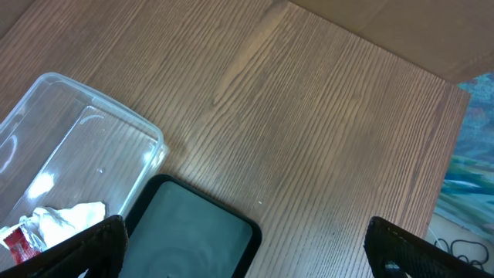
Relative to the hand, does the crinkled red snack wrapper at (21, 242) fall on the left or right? left
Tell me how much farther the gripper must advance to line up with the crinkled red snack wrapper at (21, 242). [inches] about 7.6 inches
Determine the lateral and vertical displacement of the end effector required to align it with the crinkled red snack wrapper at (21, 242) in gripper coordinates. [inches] 12.9 inches to the left, 8.6 inches down
